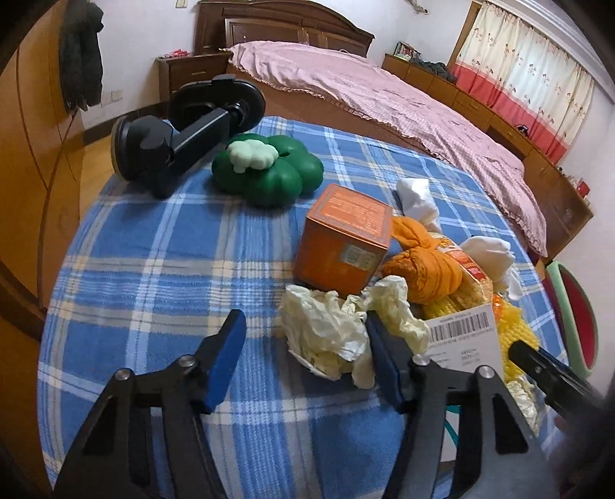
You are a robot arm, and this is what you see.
distance between point (216, 388) and point (223, 403) (inches):
1.5
point (124, 118) to point (129, 331) depth separation (inches):
1.2
point (119, 143) vs point (362, 382) closest:
point (362, 382)
point (216, 388) distance from viewpoint (inches):
2.8
point (223, 403) z-depth (inches):
3.8
